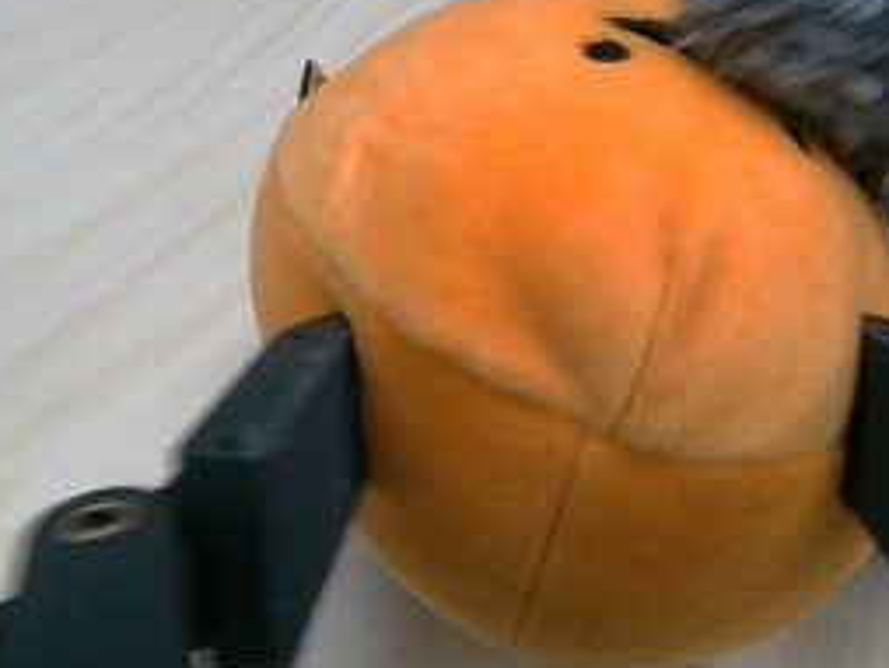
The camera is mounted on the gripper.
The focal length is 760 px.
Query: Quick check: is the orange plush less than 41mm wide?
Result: Nope
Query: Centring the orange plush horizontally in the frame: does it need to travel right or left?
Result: Left
